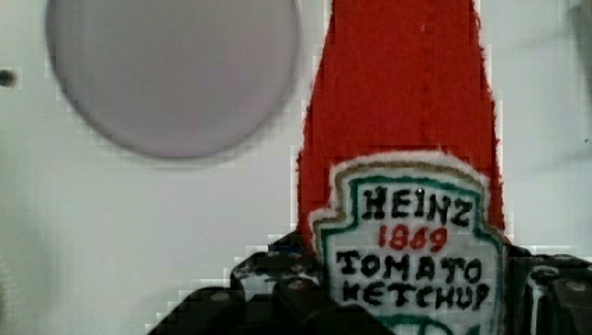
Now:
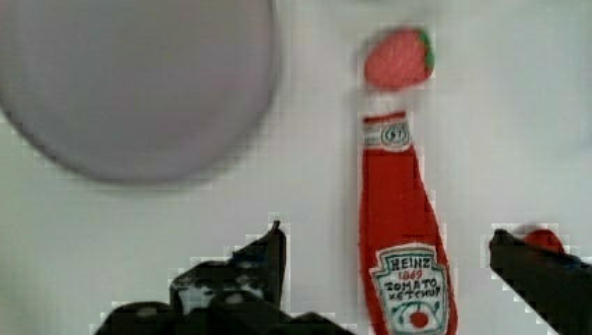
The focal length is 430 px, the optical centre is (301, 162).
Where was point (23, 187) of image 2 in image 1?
[70, 151]
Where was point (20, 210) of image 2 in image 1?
[65, 169]
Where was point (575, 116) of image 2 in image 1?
[525, 145]
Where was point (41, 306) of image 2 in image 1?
[73, 249]
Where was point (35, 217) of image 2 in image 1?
[77, 176]
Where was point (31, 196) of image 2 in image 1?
[76, 159]
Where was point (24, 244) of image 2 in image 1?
[65, 197]
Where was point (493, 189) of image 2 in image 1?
hidden
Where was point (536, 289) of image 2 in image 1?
on the gripper
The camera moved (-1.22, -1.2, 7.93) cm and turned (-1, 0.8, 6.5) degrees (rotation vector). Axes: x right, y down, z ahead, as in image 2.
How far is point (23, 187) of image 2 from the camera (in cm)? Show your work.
Same point in image 1: (70, 151)
Lens distortion: small
Without the rotation = (70, 151) rotated by (1, -0.8, -6.5) degrees = (62, 170)
Parallax in x = 62 − 23 = 39 px
Pixels from centre = 62 − 301 = -239 px
Depth = (focal length × move right − pixels from centre × move ahead) / parallax = (430 × (-1.22) − (-239) × 7.93) / 39 = (-524.6 − (-1895.27)) / 39 = 1370.67 / 39 = 35.1 cm
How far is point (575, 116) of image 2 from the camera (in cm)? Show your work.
Same point in image 1: (525, 145)
Lens distortion: small
Without the rotation = (525, 145) rotated by (1, -0.8, -6.5) degrees = (514, 113)
Parallax in x = 514 − 575 = -61 px
Pixels from centre = 514 − 301 = 213 px
Depth = (focal length × move right − pixels from centre × move ahead) / parallax = (430 × (-1.22) − 213 × 7.93) / (-61) = (-524.6 − 1689.09) / (-61) = -2213.69 / (-61) = 36.3 cm
